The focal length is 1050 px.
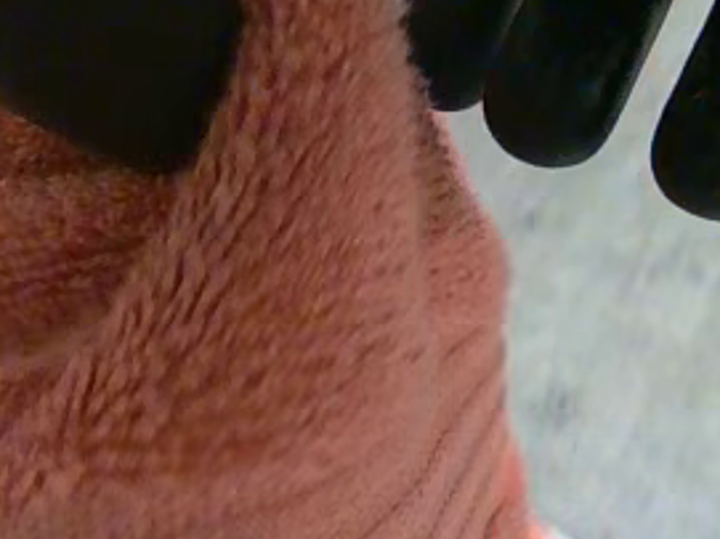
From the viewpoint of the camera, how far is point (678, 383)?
65.6 centimetres

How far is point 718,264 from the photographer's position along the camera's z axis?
0.639 m

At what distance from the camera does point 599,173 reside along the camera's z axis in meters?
0.664

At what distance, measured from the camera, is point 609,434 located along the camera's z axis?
0.677 m

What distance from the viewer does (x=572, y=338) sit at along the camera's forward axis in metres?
0.681

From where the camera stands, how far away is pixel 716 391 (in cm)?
64.7
